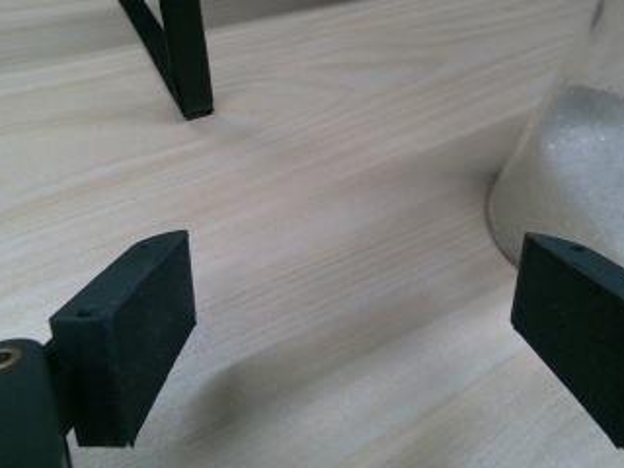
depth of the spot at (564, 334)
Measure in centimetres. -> That's 8.5 centimetres.
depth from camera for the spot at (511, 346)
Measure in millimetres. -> Close to 158 millimetres.
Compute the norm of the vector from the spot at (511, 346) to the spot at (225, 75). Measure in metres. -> Roughly 0.232 metres.
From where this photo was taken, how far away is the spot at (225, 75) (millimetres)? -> 279 millimetres, roughly.
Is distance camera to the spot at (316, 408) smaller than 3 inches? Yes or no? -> no
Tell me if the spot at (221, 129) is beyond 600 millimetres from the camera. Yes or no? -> no
